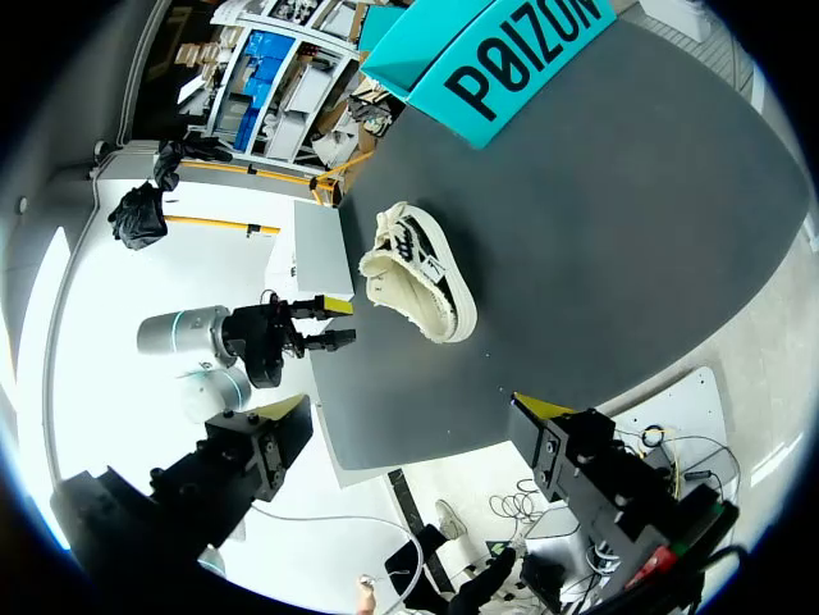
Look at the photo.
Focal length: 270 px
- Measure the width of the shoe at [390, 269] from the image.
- about 13.3 centimeters
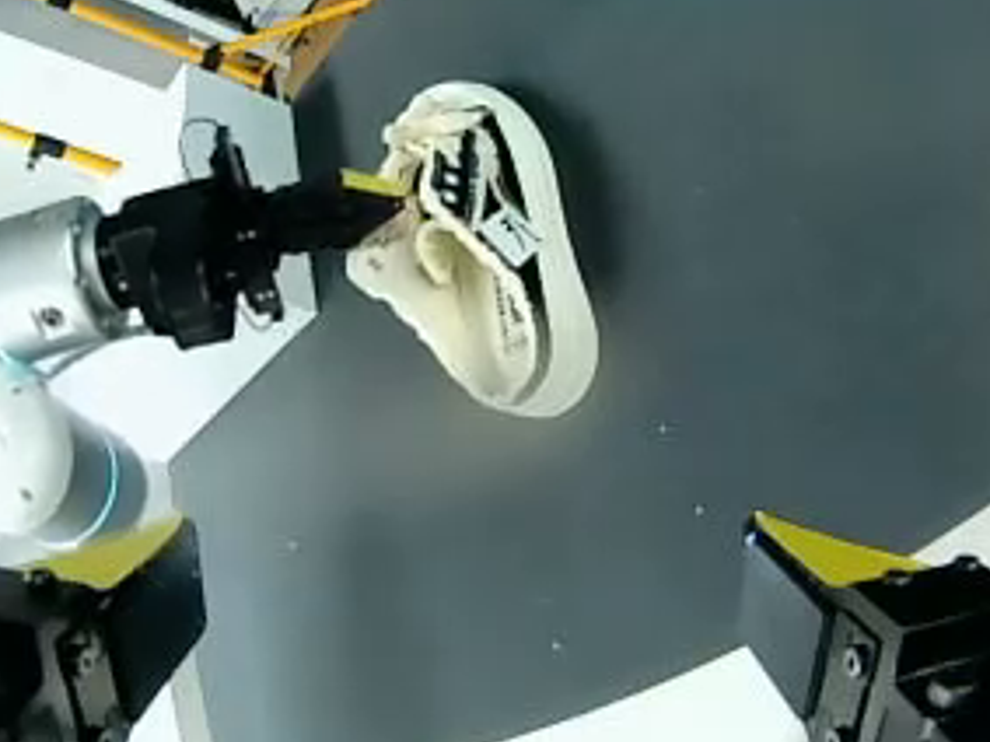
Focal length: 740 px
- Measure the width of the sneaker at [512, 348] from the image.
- about 12.8 centimeters
